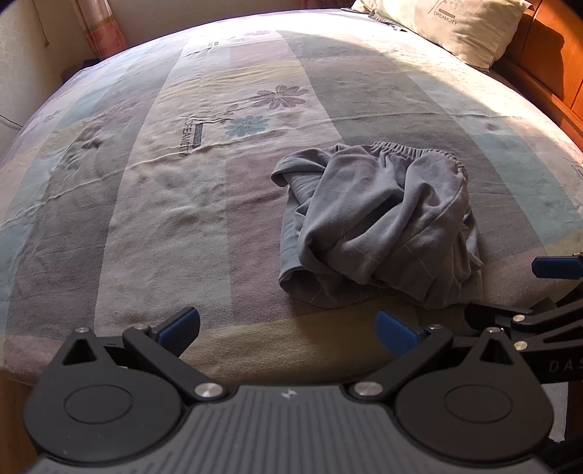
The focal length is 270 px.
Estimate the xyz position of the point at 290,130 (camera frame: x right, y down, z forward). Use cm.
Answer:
(0.4, -17.7, 38.9)

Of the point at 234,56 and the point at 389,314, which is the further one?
the point at 234,56

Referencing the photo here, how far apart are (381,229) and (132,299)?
0.26m

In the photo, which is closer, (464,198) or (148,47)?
(464,198)

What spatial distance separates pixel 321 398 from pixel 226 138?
404mm

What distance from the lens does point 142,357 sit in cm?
7.2

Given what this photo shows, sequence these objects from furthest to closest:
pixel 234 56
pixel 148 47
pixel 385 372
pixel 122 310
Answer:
pixel 148 47 > pixel 234 56 > pixel 122 310 > pixel 385 372

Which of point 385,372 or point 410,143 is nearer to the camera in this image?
point 385,372

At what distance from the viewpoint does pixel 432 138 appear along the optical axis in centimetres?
36.6

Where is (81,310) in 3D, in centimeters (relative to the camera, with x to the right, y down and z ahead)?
(-25.2, 7.8, 25.3)

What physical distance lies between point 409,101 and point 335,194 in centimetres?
37.6

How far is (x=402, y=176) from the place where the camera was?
9.07 inches

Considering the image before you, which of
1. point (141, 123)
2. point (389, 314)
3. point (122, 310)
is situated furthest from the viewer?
point (141, 123)

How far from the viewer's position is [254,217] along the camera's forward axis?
0.995ft

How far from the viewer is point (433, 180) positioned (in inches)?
7.51

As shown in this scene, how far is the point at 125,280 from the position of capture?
271 mm

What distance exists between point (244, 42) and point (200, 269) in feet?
2.62

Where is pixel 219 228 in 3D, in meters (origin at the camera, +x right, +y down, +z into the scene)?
(-0.078, -0.020, 0.299)

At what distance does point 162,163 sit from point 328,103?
29.5 cm

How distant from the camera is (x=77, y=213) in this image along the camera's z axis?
1.094 ft

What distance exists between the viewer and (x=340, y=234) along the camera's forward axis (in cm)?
19.6

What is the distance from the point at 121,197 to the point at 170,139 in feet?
0.43

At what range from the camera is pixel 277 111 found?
16.64 inches
